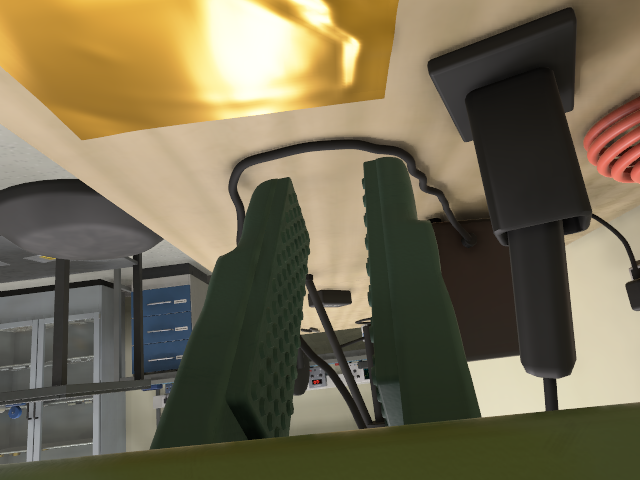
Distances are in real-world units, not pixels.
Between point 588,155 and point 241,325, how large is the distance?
1.468 ft

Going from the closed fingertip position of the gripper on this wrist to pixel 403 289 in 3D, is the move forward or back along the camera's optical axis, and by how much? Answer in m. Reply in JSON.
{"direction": "back", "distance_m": 0.064}

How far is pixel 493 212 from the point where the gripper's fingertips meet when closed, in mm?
185

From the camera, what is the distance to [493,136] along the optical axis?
30.6cm

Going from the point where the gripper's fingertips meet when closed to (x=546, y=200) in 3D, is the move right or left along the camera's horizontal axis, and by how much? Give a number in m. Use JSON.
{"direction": "right", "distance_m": 0.130}

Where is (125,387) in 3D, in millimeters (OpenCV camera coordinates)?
(-949, 719, 2324)

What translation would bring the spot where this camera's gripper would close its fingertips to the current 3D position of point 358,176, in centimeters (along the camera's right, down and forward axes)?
(3.4, -4.4, 33.2)

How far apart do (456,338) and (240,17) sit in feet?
0.750

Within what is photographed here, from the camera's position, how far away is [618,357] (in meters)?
0.825

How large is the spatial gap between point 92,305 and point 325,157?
3903mm

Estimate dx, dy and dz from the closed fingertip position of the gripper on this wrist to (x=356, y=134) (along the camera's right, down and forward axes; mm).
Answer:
(25, -67, 245)

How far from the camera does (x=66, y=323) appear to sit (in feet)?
6.379

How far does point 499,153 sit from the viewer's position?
30.2cm

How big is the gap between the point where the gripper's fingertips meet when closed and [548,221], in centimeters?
19.0

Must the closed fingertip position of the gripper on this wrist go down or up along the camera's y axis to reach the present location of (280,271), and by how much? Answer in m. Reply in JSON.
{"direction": "down", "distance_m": 0.026}

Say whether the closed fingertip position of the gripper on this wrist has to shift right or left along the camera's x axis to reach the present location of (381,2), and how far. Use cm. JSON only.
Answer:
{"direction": "right", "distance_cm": 2.7}

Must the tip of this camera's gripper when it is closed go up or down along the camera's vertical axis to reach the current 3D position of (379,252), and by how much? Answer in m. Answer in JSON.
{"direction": "down", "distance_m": 0.022}

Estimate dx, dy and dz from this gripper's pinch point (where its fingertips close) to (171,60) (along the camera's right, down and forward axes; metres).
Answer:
(-0.091, -0.084, 0.130)

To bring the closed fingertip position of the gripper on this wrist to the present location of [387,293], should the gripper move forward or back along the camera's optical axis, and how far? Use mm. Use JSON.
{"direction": "back", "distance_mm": 63}

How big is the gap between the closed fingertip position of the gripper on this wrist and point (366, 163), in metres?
0.023
